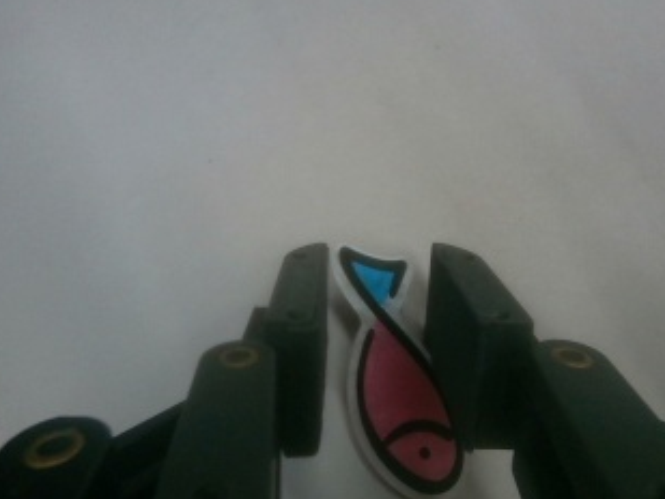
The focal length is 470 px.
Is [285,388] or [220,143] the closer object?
[285,388]

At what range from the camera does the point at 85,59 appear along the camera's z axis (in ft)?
0.457

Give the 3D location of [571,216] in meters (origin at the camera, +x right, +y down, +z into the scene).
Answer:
(0.062, -0.009, 0.119)

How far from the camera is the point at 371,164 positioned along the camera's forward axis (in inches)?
4.95

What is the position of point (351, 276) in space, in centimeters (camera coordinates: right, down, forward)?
(0.4, 0.6, 9.8)

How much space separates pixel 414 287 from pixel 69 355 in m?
0.084

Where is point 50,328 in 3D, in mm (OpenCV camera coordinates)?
(-69, 19, 115)

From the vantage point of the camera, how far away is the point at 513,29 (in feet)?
0.453

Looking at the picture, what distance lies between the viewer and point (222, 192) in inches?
4.91

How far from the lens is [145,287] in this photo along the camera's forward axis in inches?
4.62

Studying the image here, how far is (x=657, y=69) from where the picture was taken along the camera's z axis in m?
0.132

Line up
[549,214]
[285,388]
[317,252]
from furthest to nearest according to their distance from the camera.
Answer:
[549,214], [317,252], [285,388]

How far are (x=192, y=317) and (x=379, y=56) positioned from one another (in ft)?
0.296

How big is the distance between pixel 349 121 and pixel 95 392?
0.094 m

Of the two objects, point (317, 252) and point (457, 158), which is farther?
point (457, 158)

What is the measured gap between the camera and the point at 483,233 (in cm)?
11.9

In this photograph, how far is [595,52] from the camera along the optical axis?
0.135 metres

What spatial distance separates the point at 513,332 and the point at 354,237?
0.057 metres

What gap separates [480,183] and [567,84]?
1.62 inches

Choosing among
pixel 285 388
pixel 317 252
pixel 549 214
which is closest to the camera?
pixel 285 388

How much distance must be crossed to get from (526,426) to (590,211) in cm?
7.6

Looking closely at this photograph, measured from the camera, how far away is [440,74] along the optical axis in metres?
0.134

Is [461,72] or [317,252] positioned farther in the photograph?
[461,72]
